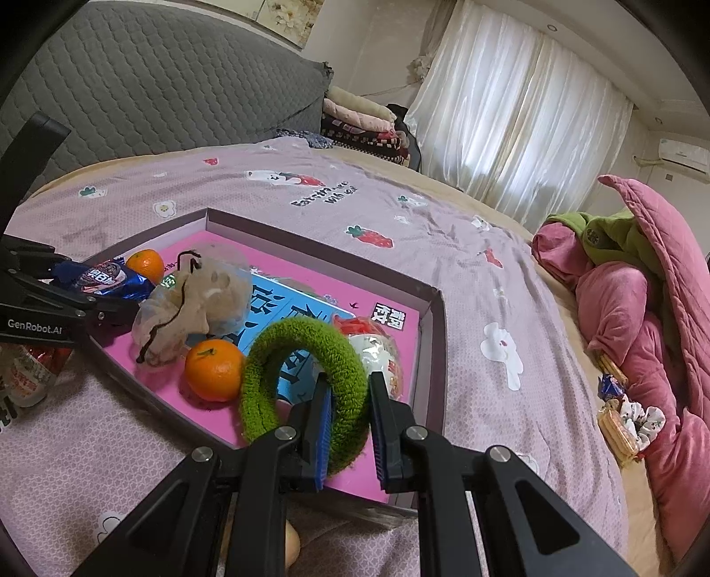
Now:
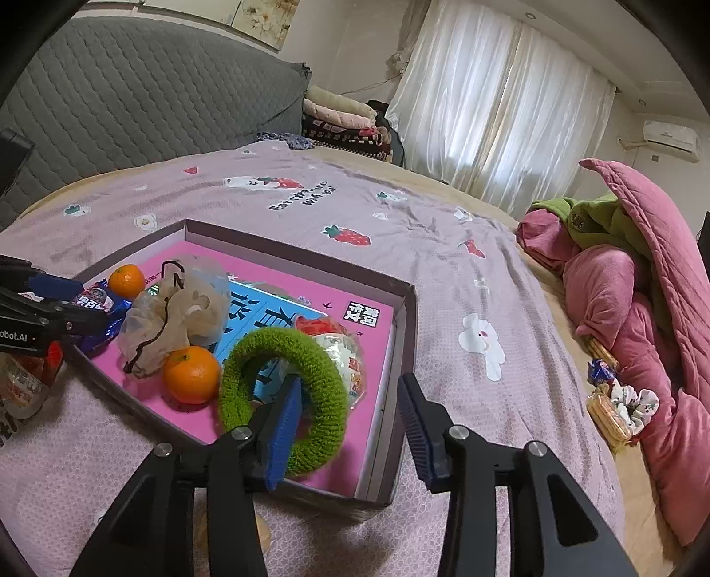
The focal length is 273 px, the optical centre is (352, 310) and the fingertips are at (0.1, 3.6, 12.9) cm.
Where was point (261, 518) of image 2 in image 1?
[290, 525]
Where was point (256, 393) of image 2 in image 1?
[281, 392]
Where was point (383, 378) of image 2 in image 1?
[411, 382]
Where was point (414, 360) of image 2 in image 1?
[444, 366]
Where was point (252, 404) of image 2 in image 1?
[276, 402]
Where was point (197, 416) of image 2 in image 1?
[218, 414]
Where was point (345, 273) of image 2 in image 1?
[371, 273]
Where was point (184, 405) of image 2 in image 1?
[206, 403]
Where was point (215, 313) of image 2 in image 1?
[235, 294]
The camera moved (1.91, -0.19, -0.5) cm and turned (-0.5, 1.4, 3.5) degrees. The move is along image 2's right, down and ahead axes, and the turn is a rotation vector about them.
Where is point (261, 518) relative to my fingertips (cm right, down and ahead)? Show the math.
Same point in image 1: (290, 525)
Lens distortion: too large to triangulate
Depth ≈ 9.3 cm
Right of the camera ≈ -4.2 cm
Down from the camera ≈ 9.5 cm
Offset = (right, down, depth) − fingertips = (-4.2, 9.5, 9.3) − (0.1, 3.6, 12.9) = (-4.3, 5.9, -3.6) cm
Between the fingers? no
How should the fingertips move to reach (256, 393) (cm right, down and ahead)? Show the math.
Same point in image 1: (281, 392)
Lens distortion: too large to triangulate
Depth ≈ 16.2 cm
Right of the camera ≈ -6.2 cm
Down from the camera ≈ 5.3 cm
Offset = (right, down, depth) − fingertips = (-6.2, 5.3, 16.2) − (0.1, 3.6, 12.9) = (-6.3, 1.7, 3.3) cm
Between the fingers? no
